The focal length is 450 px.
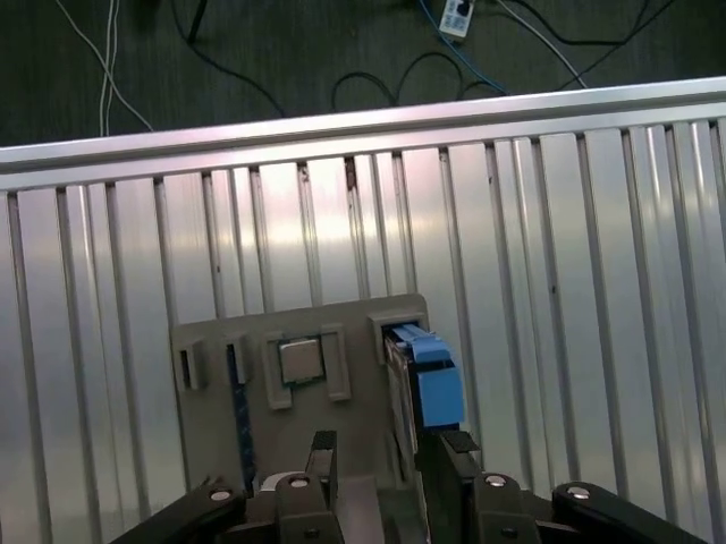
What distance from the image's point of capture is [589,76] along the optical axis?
1.250 meters

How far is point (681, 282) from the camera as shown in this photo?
38.4 cm

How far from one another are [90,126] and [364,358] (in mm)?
1209

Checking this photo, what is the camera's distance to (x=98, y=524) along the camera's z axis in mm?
365

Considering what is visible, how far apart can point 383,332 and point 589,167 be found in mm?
230

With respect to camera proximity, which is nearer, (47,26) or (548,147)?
(548,147)

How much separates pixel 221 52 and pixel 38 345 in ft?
3.540

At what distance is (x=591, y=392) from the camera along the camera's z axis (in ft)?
1.242

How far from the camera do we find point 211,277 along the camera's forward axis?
1.228ft

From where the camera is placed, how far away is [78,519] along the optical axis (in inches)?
14.27

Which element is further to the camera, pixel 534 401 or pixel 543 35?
pixel 543 35

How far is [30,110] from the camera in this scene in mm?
1201

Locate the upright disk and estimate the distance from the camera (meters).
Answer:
(437, 387), 0.215 meters

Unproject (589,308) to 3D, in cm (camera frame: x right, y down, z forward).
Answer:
(19.5, 2.7, 38.1)

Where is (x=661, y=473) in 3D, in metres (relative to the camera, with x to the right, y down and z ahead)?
(0.258, 0.168, 0.381)

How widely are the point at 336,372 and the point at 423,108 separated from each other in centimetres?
23.0

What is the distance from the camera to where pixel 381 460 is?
364 mm
